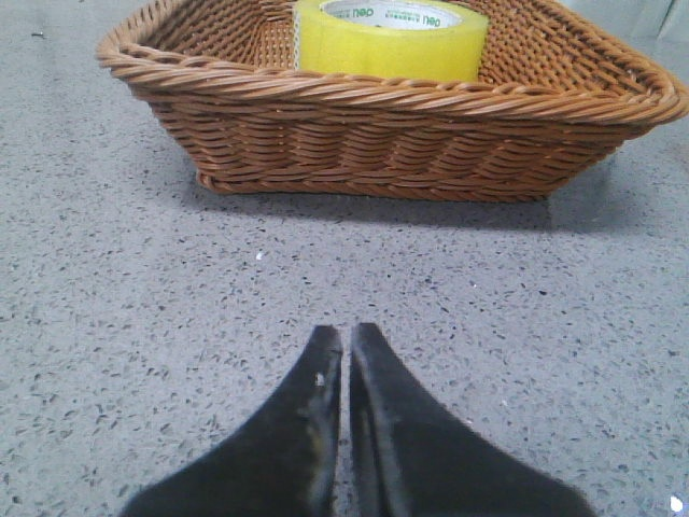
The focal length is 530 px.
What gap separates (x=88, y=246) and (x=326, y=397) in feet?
0.557

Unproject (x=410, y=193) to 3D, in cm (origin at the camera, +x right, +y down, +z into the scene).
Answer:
(3.1, -2.1, 25.5)

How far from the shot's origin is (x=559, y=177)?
245 millimetres

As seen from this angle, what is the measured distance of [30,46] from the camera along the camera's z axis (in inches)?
16.29

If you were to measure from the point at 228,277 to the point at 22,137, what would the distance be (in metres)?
0.168

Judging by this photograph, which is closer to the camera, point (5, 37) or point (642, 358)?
point (642, 358)

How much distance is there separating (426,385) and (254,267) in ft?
0.271

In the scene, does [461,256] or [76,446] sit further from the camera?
[461,256]

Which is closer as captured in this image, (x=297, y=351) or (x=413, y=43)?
(x=297, y=351)

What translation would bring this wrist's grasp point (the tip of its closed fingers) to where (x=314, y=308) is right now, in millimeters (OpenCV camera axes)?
(-11, -7, 79)

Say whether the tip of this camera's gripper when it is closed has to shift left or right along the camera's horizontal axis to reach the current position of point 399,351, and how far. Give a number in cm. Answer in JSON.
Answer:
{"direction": "right", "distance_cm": 1.9}

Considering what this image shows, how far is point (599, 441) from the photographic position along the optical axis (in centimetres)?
15.8

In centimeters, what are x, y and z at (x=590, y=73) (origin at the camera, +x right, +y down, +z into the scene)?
(12.7, -8.4, 27.7)

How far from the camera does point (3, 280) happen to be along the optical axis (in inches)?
7.69

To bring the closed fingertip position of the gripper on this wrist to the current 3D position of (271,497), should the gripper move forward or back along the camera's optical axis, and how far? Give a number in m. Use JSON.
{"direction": "back", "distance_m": 0.065}

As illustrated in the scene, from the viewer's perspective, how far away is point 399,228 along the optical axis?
0.242m

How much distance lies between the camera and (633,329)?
0.198 meters

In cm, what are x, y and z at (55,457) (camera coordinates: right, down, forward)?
(-7.7, 5.8, 14.2)

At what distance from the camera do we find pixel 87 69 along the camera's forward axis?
0.382 m

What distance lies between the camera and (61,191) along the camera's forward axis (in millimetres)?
247

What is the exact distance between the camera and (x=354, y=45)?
267mm

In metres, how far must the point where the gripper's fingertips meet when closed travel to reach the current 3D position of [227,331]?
0.077

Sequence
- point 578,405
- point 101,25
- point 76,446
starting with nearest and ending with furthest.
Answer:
point 76,446 → point 578,405 → point 101,25

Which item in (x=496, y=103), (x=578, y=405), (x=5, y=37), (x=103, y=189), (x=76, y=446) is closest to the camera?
(x=76, y=446)

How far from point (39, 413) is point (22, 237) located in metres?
0.093

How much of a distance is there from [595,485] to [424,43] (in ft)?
0.671

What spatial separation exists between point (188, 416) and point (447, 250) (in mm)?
126
